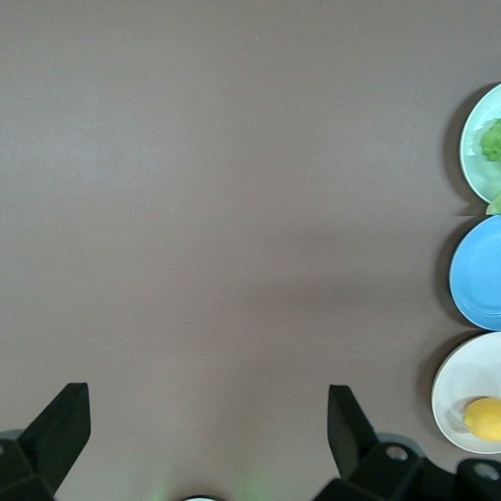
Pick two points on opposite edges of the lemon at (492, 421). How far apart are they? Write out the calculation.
Real span ~ 6.9 cm
Opposite edges: (492, 398), (492, 440)
Span in the image = 440 - 398 = 42 px
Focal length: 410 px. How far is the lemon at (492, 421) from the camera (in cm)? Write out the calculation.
Distance from the camera = focal length * real span / span in the image = 410 * 6.9 / 42 = 67.4 cm
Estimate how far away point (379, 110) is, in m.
0.618
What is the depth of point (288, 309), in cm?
66.6
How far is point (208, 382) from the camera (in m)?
0.682
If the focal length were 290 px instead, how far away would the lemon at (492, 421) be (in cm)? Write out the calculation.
Distance from the camera = focal length * real span / span in the image = 290 * 6.9 / 42 = 47.6 cm
